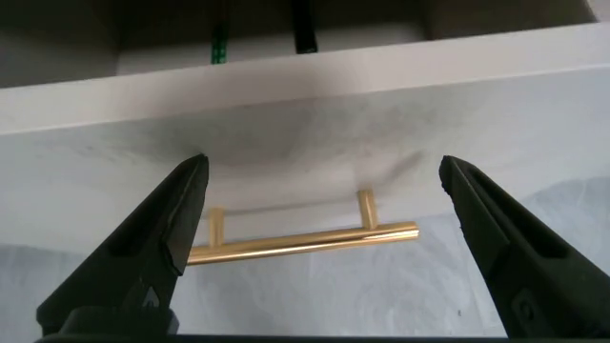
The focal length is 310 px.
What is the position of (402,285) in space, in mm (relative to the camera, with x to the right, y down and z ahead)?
(204, 228, 627)

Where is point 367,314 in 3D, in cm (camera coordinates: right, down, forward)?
(13.0, 28.2, 61.5)

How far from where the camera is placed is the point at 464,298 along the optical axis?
613mm

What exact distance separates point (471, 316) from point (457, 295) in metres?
0.044

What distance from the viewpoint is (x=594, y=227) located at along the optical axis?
649 mm

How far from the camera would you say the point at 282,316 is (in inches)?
24.56

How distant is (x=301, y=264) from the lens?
0.654 m

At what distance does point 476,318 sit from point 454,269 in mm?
97

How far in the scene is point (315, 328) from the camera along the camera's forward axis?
23.88 inches

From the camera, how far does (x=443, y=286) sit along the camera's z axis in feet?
2.049

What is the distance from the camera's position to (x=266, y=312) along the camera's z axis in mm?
619

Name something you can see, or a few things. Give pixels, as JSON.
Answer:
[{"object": "handle", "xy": [305, 242]}]

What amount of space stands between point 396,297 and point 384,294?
0.90 inches

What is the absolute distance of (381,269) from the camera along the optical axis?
642mm
